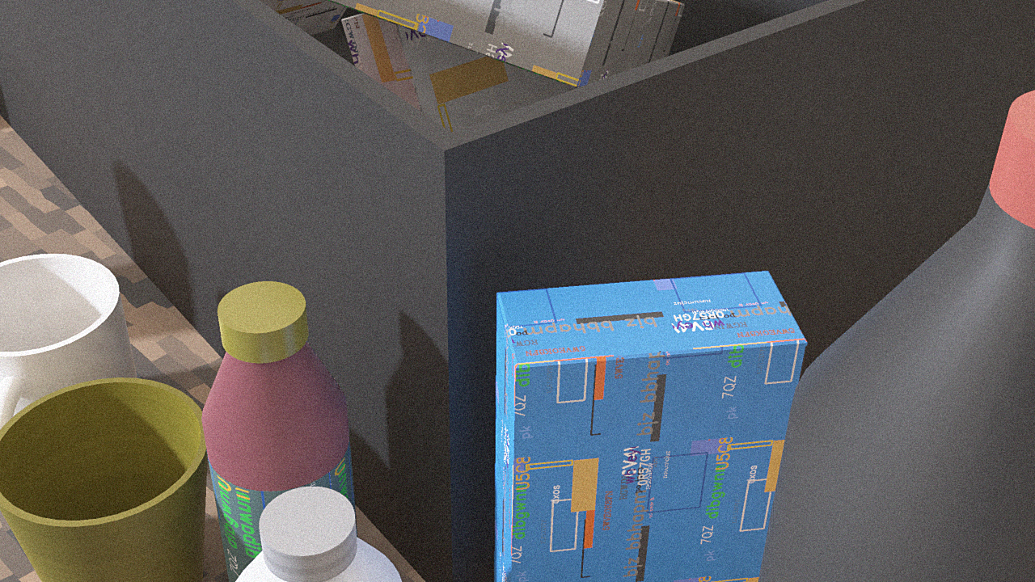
the bottle at pixel [270, 415] range from camera (millimetres): 447
point [211, 3] range from camera (millimetres): 512
point [124, 440] range from camera (millimetres): 536
point [92, 396] range from camera (millimetres): 524
point [977, 356] range from camera (millimetres): 245
